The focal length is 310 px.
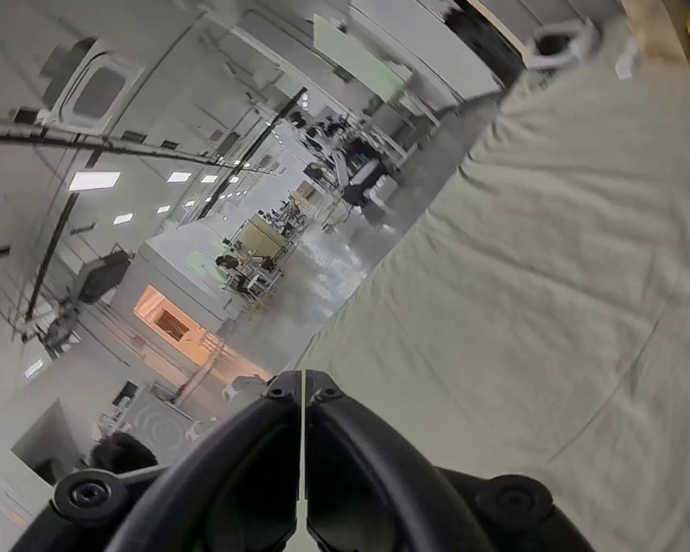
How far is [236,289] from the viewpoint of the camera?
20.137 feet

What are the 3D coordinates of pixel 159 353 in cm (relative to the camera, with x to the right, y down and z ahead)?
(-428.5, 195.8, 621.2)

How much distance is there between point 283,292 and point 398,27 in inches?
153.29

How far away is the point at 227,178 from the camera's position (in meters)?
6.637

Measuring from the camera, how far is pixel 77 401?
4.317 metres

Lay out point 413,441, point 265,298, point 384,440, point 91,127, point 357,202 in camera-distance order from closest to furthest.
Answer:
1. point 384,440
2. point 413,441
3. point 91,127
4. point 357,202
5. point 265,298

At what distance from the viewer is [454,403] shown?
38.3cm

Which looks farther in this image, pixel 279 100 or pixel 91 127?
pixel 279 100

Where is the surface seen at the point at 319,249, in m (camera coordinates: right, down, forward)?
(-0.374, -0.379, 4.426)

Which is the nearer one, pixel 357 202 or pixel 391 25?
pixel 391 25

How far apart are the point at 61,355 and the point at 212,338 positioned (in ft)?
11.997

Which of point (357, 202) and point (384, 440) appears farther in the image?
point (357, 202)

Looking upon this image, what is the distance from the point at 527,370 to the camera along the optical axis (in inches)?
12.50

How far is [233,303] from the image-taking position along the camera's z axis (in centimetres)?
647.0

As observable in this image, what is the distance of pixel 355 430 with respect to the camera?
0.244 ft

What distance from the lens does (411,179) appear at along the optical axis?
2.824 metres

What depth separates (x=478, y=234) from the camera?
1.861ft

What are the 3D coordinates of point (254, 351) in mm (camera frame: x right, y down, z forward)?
(-1192, 1033, 3935)

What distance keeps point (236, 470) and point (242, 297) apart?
6.795 meters

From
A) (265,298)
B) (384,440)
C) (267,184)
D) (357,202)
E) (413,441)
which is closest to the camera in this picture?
(384,440)

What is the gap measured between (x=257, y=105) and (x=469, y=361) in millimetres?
7364

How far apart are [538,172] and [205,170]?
7.468 m

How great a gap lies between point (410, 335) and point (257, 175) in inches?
272.99
